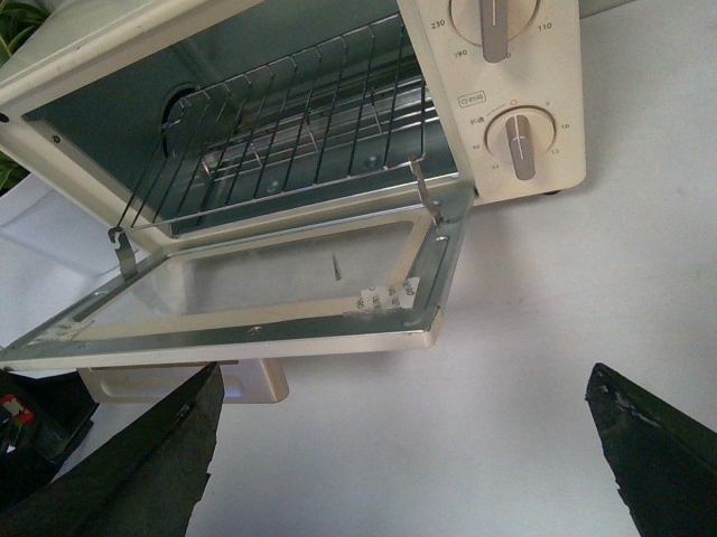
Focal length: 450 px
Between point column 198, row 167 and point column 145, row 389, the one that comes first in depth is point column 145, row 389.
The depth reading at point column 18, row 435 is 305 mm.
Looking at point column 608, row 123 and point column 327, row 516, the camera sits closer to point column 327, row 516.
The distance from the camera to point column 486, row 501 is 221 mm.
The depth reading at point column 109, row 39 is 218 mm.
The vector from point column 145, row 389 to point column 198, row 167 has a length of 232 mm.
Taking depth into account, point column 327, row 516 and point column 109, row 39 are 275 mm apart.
